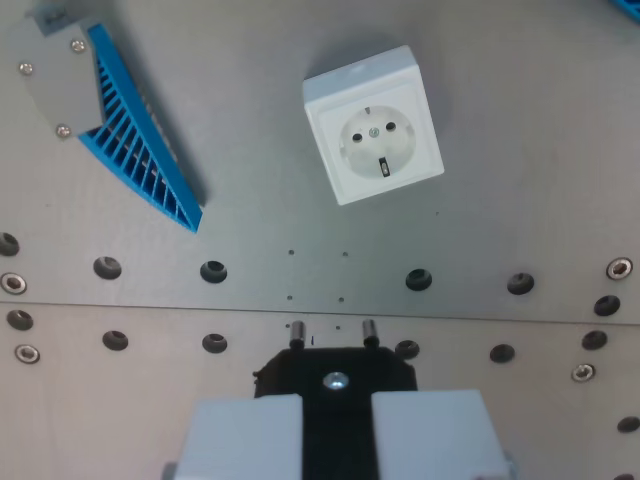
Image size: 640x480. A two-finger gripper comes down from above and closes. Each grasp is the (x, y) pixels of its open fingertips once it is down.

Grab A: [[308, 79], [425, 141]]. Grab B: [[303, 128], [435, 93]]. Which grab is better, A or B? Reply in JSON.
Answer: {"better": "B", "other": "finger_hits_object"}

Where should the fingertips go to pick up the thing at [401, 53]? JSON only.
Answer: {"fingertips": [[302, 144], [443, 99]]}

